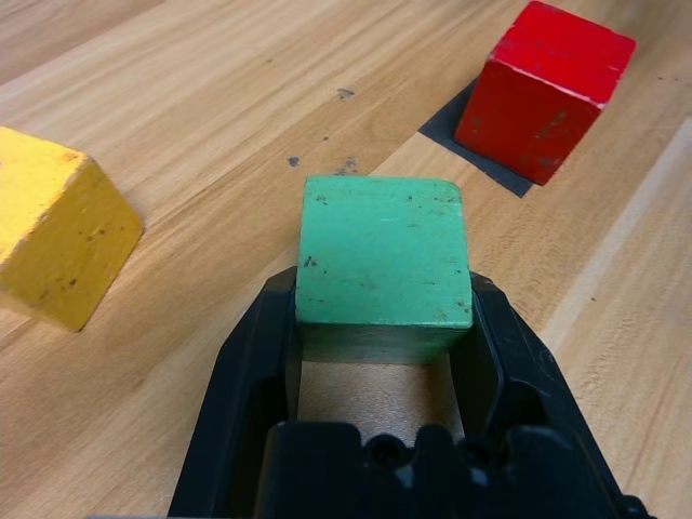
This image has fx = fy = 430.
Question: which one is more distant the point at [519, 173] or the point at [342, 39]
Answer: The point at [342, 39].

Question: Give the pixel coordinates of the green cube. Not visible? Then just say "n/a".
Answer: [384, 265]

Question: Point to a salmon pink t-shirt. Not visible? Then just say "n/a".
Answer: n/a

